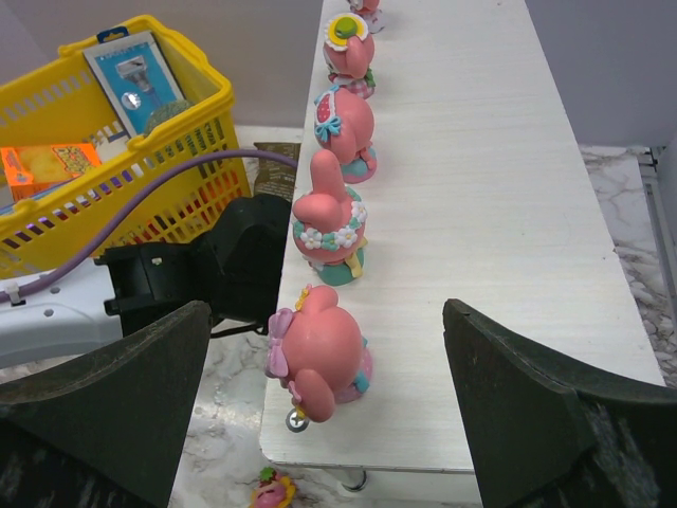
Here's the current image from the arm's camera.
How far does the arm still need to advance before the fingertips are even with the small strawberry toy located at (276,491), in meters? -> about 0.015 m
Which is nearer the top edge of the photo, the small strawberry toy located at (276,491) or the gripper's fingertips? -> the gripper's fingertips
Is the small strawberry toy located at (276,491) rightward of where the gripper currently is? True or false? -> false
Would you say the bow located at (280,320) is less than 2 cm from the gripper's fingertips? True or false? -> false
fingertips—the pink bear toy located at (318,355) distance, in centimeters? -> about 3.1 cm
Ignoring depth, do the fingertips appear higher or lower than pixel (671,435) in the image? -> higher
